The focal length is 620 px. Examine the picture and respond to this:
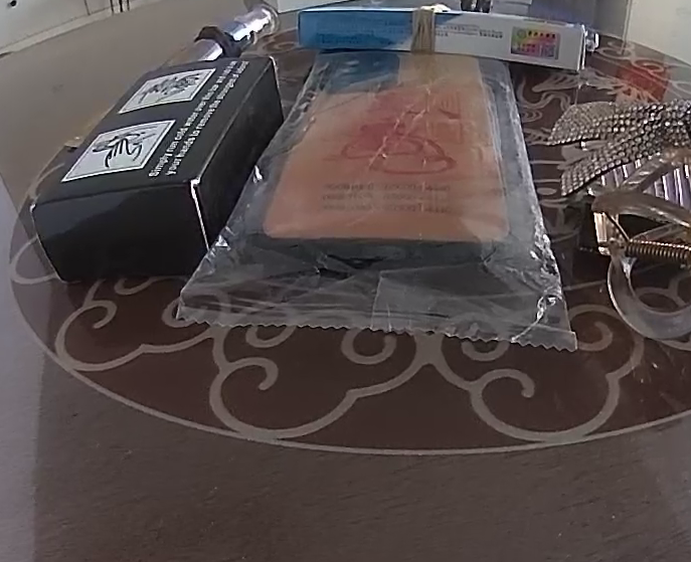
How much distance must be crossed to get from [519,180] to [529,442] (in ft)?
0.301

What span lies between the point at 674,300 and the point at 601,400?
4.8cm

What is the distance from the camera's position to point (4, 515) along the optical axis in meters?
0.128

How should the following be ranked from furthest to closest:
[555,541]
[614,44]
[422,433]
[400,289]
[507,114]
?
[614,44]
[507,114]
[400,289]
[422,433]
[555,541]

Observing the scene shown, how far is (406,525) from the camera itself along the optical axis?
117mm

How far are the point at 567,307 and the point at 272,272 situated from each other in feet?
0.258

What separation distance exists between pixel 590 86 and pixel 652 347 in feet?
0.585

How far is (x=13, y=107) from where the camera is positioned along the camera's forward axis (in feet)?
1.152

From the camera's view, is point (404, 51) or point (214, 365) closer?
point (214, 365)

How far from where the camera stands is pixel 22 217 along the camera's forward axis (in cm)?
23.3

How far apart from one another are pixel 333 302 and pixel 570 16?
0.325m

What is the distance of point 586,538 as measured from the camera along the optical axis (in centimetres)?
11.0

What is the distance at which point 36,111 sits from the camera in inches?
13.09

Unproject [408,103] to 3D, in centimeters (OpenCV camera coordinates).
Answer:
(2.3, -7.1, 23.7)

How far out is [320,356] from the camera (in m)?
0.155

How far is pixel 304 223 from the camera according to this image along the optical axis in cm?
17.2

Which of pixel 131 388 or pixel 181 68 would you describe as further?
pixel 181 68

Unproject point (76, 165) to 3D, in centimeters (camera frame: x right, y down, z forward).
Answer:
(-8.5, -4.1, 18.5)

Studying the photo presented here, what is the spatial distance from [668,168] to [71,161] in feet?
0.573

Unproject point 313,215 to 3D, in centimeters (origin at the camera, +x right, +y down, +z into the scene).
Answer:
(-0.9, -1.9, 17.5)

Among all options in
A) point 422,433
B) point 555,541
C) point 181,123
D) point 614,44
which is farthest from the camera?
point 614,44

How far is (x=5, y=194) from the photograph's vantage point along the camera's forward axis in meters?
0.254

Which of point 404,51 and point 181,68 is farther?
point 404,51
